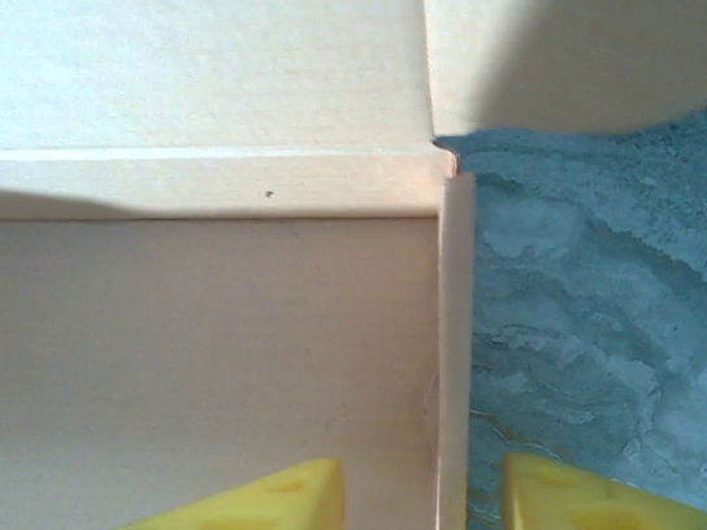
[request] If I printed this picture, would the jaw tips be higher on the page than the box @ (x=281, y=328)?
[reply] nope
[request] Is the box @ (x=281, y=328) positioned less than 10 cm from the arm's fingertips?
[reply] yep
